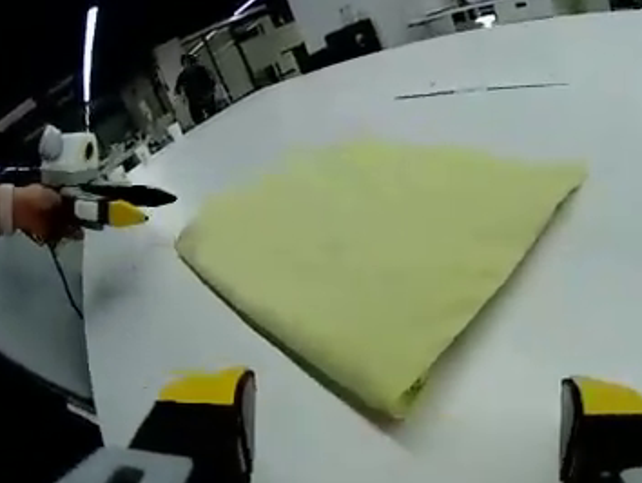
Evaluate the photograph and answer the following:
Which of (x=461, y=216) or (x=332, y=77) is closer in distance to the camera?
(x=461, y=216)

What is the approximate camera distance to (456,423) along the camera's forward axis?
0.133 m

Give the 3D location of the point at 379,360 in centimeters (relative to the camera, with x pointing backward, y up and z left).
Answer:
(-17.3, -5.6, -2.6)

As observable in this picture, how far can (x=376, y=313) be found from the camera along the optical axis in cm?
20.1

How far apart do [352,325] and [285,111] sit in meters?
0.816

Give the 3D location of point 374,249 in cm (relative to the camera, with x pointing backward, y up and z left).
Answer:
(-25.0, -0.6, -3.5)

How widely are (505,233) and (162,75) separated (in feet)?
20.725

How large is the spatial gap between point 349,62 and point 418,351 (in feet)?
4.531

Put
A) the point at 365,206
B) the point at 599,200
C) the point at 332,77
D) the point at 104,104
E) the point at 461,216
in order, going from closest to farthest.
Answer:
the point at 599,200
the point at 461,216
the point at 365,206
the point at 332,77
the point at 104,104

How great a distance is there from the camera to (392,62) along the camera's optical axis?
3.040 ft

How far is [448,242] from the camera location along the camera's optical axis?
0.220 metres

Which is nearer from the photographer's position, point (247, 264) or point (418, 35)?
point (247, 264)

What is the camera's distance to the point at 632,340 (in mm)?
114

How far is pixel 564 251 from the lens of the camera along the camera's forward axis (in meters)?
0.172

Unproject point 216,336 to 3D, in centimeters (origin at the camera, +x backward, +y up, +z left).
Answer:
(-25.7, -6.7, 7.5)

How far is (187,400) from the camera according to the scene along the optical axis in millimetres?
97

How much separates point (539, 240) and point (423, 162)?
0.516 feet

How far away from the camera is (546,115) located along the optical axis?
12.15 inches

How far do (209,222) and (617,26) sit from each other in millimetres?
795

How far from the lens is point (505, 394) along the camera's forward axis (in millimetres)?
132

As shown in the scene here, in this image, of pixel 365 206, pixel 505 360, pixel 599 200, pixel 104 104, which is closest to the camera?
pixel 505 360

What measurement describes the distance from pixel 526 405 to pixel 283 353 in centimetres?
13.4

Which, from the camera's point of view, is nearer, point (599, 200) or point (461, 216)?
point (599, 200)
